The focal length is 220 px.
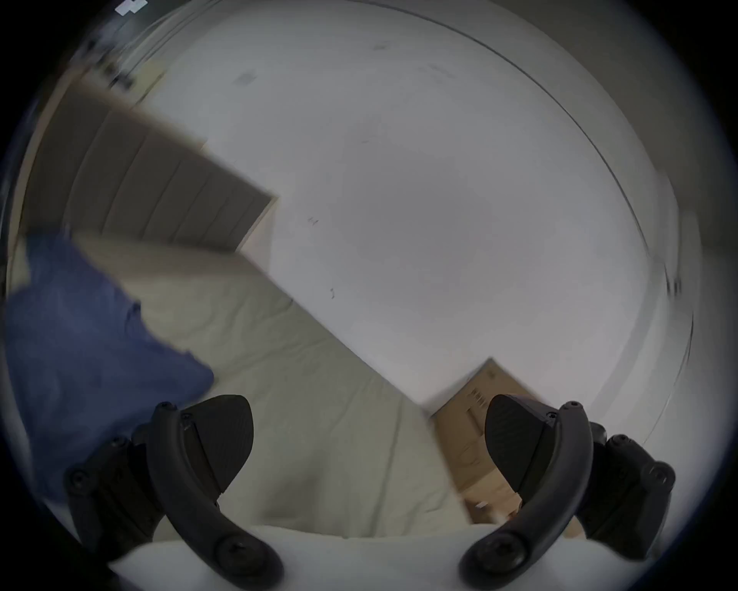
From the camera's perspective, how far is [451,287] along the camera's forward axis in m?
1.10

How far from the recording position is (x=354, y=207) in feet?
3.53

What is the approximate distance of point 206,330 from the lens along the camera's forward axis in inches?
17.82

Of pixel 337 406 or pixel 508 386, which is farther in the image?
pixel 508 386

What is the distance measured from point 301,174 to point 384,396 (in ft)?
4.03

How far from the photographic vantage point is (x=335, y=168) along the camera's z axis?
1.05 m

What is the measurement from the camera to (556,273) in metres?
1.06

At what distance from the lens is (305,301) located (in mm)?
1124

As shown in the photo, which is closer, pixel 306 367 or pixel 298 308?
pixel 306 367

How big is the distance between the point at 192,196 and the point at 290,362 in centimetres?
67.6

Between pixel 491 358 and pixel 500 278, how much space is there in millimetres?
472

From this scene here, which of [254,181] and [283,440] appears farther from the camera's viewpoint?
[254,181]

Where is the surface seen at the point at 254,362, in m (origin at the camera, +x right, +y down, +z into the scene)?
(-0.302, 0.174, 0.511)

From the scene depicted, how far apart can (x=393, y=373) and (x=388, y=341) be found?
0.19 m

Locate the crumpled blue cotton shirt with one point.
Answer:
(80,343)

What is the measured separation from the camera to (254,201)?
903 mm

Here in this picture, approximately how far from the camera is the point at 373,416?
726 mm

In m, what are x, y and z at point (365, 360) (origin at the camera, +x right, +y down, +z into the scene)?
(-0.018, 0.343, 1.148)
